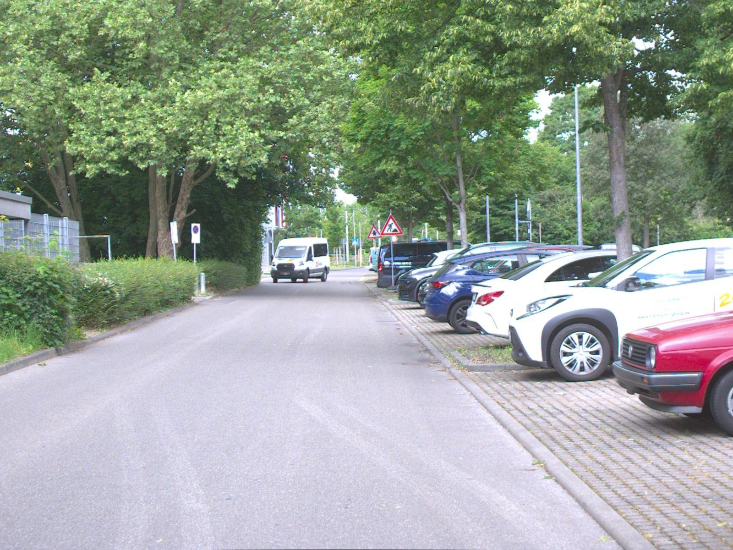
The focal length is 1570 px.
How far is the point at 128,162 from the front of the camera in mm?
53711

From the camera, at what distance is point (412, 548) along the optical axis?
8323 mm

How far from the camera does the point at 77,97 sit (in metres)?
54.1

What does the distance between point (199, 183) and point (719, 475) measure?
50.5 m

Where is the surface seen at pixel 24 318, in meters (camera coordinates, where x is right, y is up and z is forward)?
(-5.01, -0.63, 22.96)

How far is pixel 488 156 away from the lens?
46.7 metres

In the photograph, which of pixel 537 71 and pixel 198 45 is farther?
pixel 198 45

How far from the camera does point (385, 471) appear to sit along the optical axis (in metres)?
11.2

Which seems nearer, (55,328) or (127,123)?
(55,328)

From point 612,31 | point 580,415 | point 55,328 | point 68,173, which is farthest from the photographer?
point 68,173

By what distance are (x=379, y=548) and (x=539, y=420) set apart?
6.28 meters

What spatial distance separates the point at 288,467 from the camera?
447 inches

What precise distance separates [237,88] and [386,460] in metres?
43.3

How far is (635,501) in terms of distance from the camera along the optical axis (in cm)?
953

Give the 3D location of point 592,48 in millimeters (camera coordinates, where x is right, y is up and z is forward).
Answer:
(2758, 2751, 19238)

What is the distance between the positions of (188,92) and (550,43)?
35.5m

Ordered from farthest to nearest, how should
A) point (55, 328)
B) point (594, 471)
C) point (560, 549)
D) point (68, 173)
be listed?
1. point (68, 173)
2. point (55, 328)
3. point (594, 471)
4. point (560, 549)

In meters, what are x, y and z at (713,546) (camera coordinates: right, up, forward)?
(1.75, -1.36, 7.96)

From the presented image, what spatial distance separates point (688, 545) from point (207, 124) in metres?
46.4

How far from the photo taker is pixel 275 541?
8.47 m

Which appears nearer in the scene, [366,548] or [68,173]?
[366,548]

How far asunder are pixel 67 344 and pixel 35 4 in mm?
32018

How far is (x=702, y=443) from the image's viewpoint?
39.6ft
